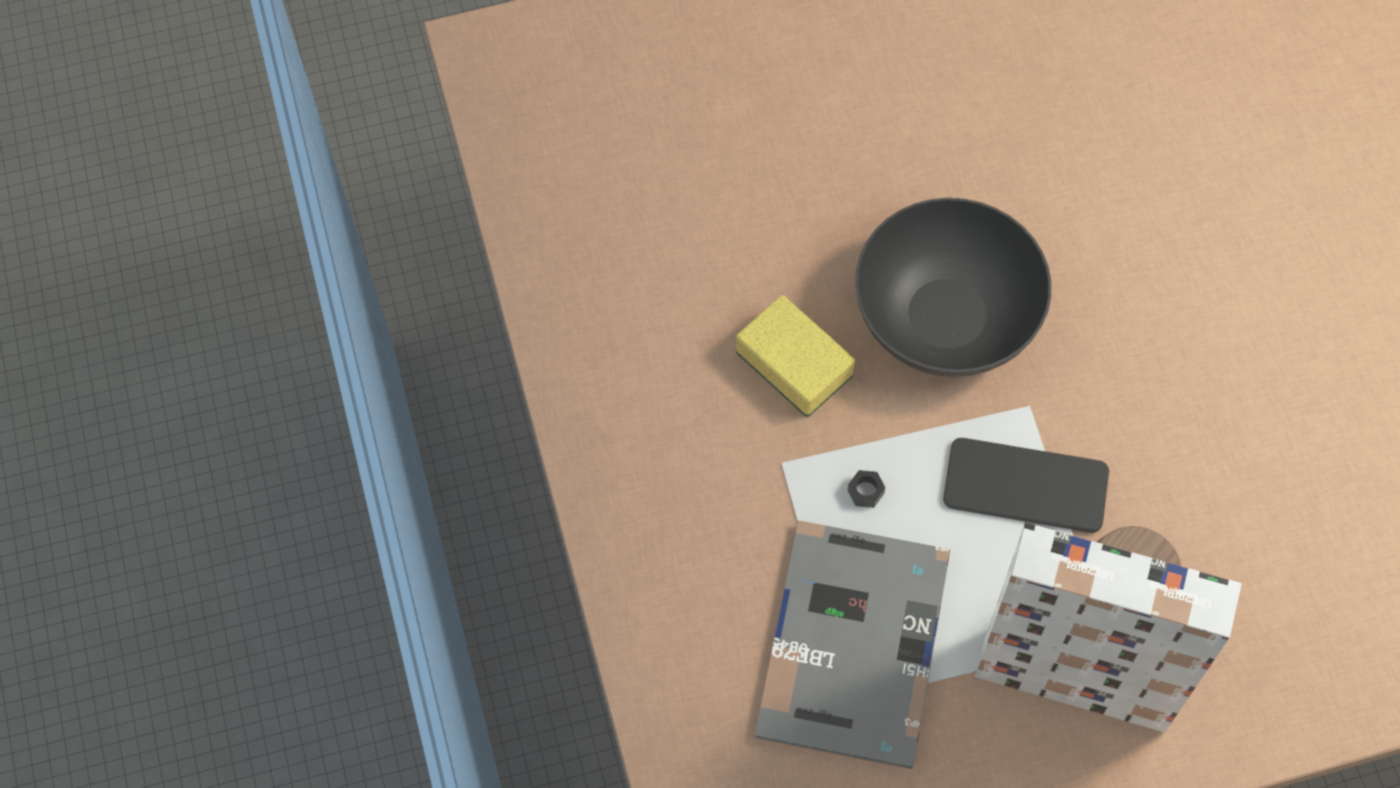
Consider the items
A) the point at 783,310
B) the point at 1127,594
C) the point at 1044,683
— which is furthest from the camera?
the point at 783,310

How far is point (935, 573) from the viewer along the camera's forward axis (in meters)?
2.100

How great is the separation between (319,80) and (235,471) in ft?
2.083

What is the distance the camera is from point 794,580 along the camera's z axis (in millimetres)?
2098

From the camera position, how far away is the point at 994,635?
1.946m

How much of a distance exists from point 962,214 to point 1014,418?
217mm

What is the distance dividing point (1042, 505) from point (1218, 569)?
18.0cm

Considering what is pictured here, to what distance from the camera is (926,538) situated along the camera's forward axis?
2.125 metres

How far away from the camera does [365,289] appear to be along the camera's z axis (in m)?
2.545

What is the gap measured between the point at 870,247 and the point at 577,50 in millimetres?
418

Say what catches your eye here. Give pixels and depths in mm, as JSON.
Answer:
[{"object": "sponge", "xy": [794, 356], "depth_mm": 2165}, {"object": "box", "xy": [1105, 628], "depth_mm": 1846}]

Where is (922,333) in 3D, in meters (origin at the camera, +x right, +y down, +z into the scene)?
(0.227, -0.062, 2.215)

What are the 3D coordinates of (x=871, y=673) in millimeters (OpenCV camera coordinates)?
(163, 265, 2059)

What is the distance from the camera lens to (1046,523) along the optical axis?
2123 mm

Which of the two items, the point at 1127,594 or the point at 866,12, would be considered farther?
the point at 866,12

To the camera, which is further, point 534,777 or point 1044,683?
point 534,777

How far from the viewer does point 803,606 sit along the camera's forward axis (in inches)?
82.18

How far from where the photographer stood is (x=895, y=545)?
6.929 feet
